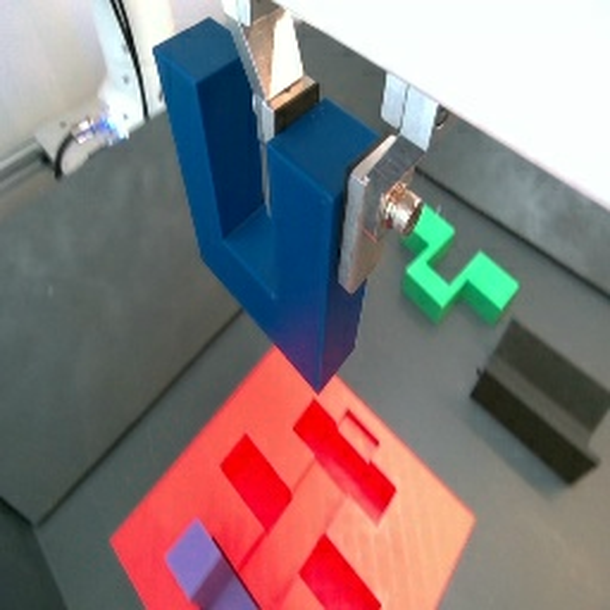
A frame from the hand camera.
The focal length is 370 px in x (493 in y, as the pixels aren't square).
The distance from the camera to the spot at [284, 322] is 18.6 cm.
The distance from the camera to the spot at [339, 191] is 11.9 cm.
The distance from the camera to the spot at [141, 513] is 33.4 cm.
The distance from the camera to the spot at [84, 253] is 39.6 cm.
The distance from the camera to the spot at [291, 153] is 12.7 cm.
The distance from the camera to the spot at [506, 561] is 36.2 cm.
